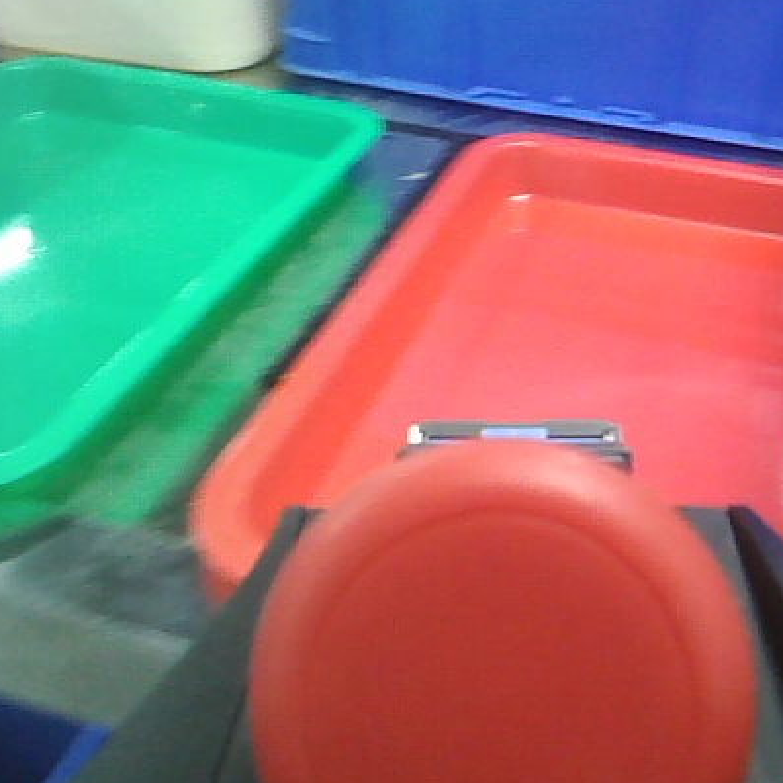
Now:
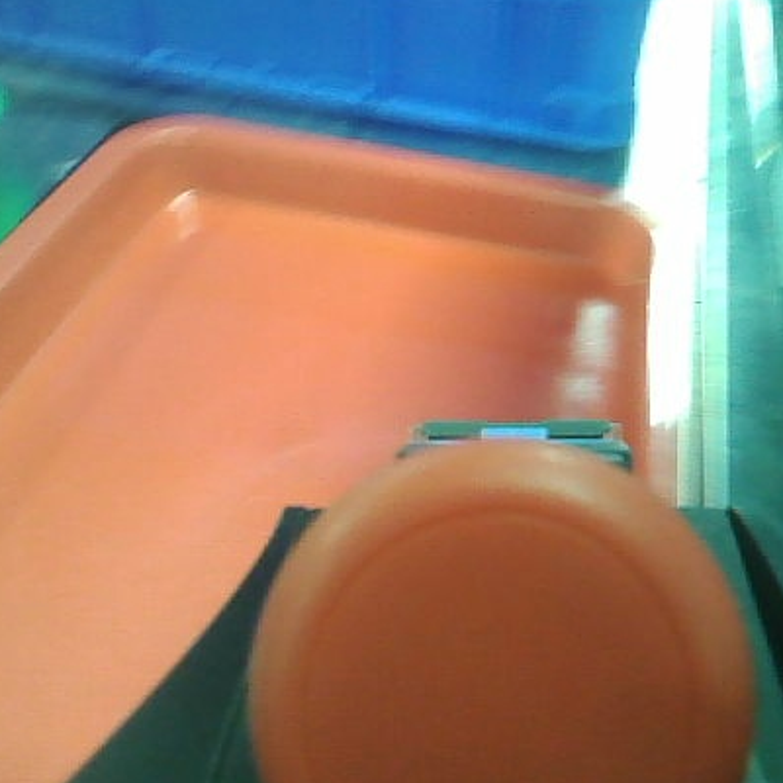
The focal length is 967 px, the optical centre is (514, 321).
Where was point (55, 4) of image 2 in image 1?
[398, 49]
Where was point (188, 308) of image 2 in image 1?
[542, 278]
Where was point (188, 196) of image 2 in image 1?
[525, 197]
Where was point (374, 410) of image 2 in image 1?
[708, 357]
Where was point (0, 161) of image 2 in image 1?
[369, 170]
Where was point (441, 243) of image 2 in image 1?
[736, 235]
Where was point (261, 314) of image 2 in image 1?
[600, 284]
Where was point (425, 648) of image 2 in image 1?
moved
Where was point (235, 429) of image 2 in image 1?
[601, 365]
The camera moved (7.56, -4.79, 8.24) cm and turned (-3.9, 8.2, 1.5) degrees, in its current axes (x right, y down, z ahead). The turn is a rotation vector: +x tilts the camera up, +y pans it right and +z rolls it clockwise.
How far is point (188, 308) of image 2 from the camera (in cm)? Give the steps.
In image 1: (542, 278)
Lens distortion: small
Without the rotation = (542, 278) rotated by (3.9, -8.2, -1.5) degrees = (401, 212)
Shift in x = 401 - 188 = 213 px
Pixels from centre = 401 - 514 = -113 px
Depth = (focal length · move right - pixels from centre · move ahead) / shift = (967 · 7.56 - (-113) · 8.24) / 213 = (7310.52 - (-931.12)) / 213 = 8241.64 / 213 = 38.7 cm
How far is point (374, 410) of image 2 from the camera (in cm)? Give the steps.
In image 1: (708, 357)
Lens distortion: small
Without the rotation = (708, 357) rotated by (3.9, -8.2, -1.5) degrees = (567, 288)
Shift in x = 567 - 374 = 193 px
Pixels from centre = 567 - 514 = 53 px
Depth = (focal length · move right - pixels from centre · move ahead) / shift = (967 · 7.56 - 53 · 8.24) / 193 = (7310.52 - 436.72) / 193 = 6873.8 / 193 = 35.6 cm
